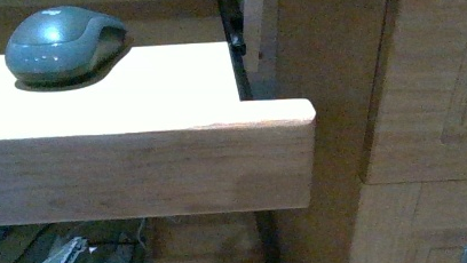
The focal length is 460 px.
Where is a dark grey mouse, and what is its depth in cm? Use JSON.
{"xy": [60, 45], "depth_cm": 26.2}
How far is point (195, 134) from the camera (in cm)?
20.5
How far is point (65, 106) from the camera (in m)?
0.237
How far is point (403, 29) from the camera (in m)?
0.349
